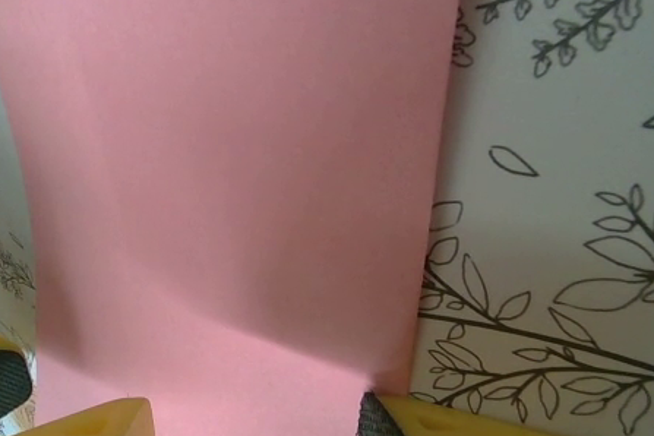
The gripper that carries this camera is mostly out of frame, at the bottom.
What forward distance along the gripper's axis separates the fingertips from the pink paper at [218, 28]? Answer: 0.6 inches.
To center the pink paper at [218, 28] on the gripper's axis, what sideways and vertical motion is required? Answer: 0.3 inches to the left, then 2.3 inches up.
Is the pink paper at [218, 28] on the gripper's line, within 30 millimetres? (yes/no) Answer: No.
